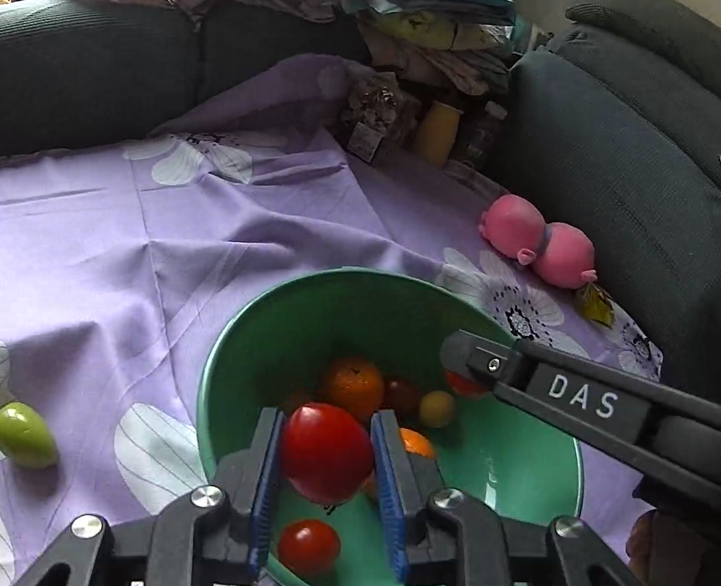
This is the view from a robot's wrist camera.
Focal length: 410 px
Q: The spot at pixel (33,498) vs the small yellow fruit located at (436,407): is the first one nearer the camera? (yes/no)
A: Yes
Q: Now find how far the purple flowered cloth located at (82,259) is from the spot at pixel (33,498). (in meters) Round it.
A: Approx. 0.20 meters
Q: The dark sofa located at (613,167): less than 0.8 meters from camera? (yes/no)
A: Yes
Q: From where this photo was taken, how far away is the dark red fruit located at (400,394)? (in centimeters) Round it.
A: Approx. 26 centimeters
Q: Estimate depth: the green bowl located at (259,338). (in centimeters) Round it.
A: Approx. 21 centimeters
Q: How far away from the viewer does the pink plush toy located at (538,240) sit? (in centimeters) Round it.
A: Approx. 50 centimeters
